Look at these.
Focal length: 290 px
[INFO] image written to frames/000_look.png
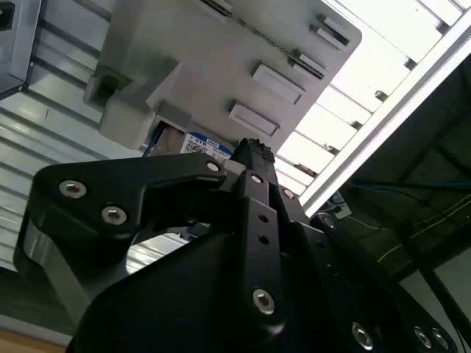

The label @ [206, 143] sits 31 cm from the camera.
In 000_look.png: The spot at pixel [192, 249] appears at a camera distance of 8 cm.
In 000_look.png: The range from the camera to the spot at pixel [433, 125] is 119 cm.
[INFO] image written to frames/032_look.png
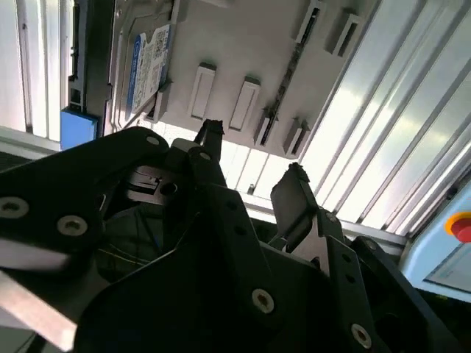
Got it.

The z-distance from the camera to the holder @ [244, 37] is 28 cm.
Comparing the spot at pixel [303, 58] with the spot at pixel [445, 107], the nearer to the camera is the spot at pixel [303, 58].
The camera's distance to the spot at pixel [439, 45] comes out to 28 cm.
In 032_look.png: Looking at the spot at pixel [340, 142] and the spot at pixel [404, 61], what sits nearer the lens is the spot at pixel [404, 61].
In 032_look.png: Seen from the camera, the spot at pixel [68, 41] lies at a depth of 29 cm.
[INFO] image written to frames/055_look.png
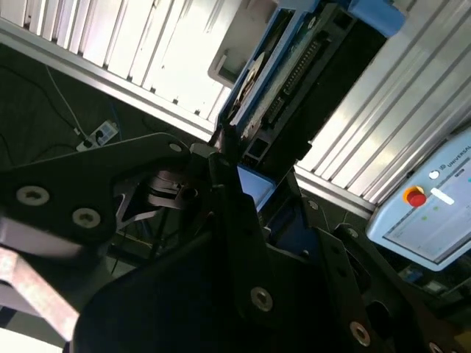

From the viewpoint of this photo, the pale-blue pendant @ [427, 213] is 56 cm away.
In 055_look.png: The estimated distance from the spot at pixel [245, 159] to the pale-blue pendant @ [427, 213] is 57 cm.
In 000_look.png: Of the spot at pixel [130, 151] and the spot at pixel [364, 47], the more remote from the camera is the spot at pixel [130, 151].
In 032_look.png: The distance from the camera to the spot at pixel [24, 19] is 28 cm.
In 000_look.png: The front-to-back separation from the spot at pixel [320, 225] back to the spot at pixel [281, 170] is 26 cm.
